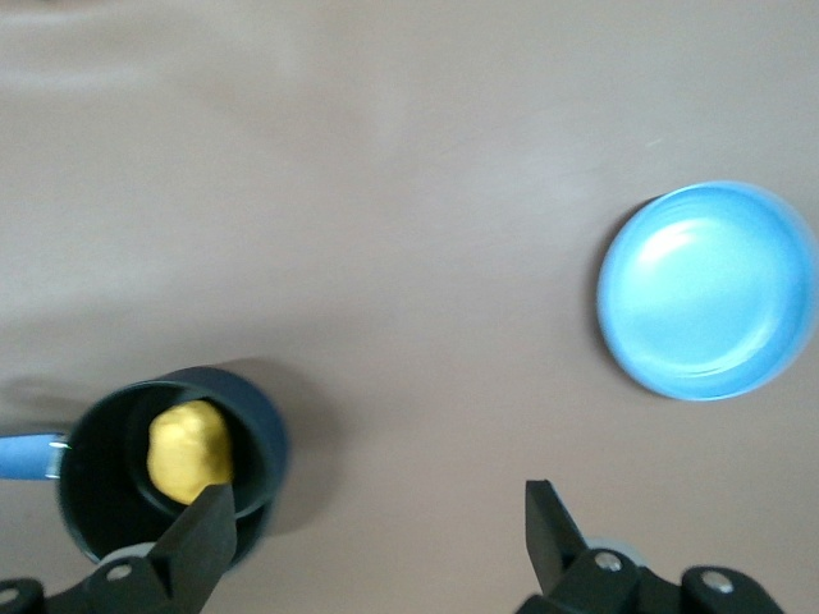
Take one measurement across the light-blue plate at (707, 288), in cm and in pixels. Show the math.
Real size ≈ 19.8 cm
Edge pixels: (707, 183), (707, 399)
Size in pixels = 399 - 183 = 216 px
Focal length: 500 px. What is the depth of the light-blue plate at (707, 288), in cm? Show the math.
Distance = focal length × real size / size in pixels = 500 × 19.8 / 216 = 45.8 cm
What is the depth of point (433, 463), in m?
0.47
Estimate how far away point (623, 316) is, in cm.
45.4
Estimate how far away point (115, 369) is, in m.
0.46
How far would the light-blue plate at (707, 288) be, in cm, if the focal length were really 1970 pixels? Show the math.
Distance = focal length × real size / size in pixels = 1970 × 19.8 / 216 = 180.6 cm
